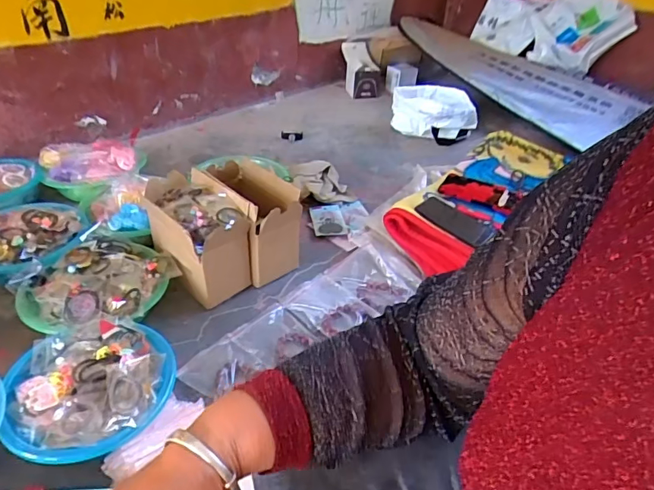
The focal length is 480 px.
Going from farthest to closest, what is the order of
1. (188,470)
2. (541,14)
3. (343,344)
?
(541,14) → (343,344) → (188,470)

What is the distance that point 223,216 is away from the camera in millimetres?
857

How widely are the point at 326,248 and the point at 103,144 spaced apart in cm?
61.9

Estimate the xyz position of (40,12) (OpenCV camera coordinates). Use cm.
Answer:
(-73.2, -59.4, 121.3)

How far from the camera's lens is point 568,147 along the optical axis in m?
1.673

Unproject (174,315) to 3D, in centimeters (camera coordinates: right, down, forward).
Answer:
(-28.4, 13.1, 88.5)

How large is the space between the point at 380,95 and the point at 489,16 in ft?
2.491

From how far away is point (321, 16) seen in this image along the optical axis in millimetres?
1844

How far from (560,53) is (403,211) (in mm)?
1545

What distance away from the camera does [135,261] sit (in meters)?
0.875

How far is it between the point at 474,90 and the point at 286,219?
1134 millimetres

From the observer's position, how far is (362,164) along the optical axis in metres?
1.419

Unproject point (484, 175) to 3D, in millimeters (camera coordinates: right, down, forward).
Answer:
(403, -178, 1212)

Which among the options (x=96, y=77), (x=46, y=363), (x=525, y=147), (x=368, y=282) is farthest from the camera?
(x=96, y=77)

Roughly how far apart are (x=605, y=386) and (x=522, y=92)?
1.773 meters

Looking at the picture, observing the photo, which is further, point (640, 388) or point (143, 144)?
point (143, 144)

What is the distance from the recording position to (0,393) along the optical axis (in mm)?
643

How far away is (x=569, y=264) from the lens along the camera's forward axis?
25.7 centimetres

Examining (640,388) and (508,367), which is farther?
(508,367)

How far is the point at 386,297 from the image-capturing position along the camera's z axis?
3.022ft

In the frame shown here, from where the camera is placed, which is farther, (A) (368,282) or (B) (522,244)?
(A) (368,282)

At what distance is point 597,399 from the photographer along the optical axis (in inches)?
9.20

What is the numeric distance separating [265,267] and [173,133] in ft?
2.780
